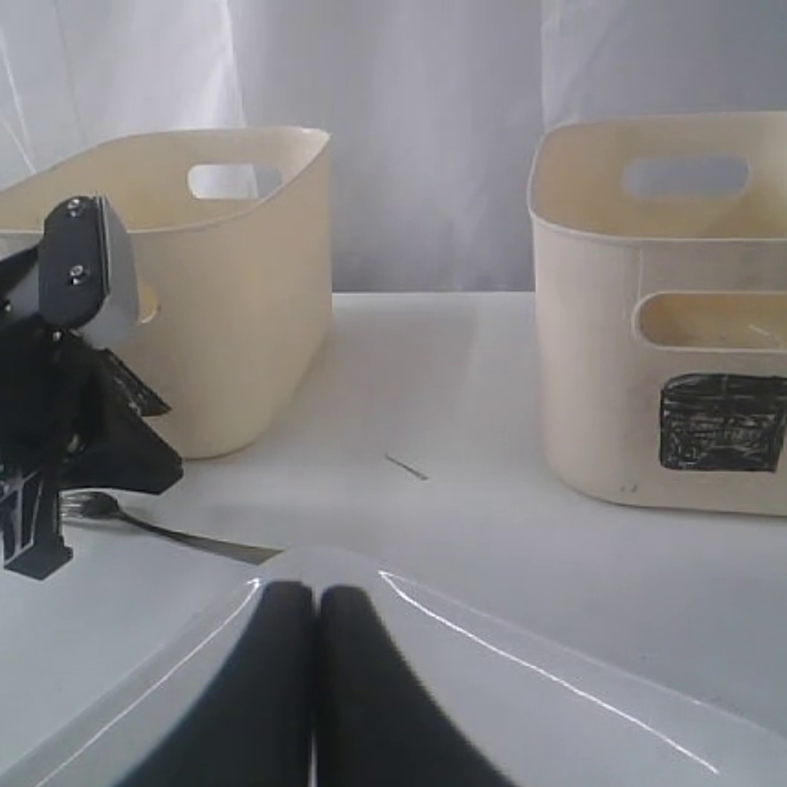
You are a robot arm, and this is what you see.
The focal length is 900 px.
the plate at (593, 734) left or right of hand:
Right
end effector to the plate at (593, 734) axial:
17.7 cm
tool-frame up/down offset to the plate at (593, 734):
16.7 cm down
